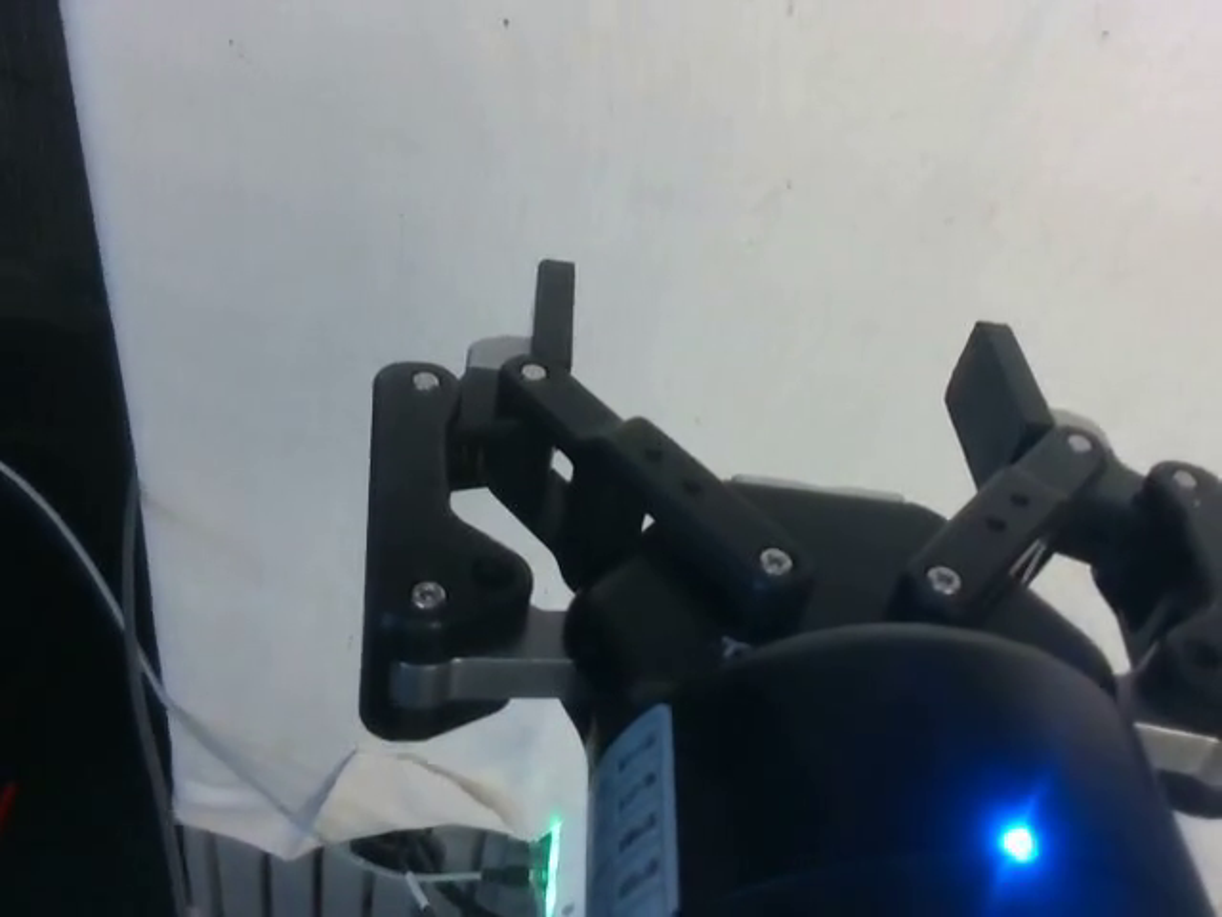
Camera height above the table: 486 mm
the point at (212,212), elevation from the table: 0 mm
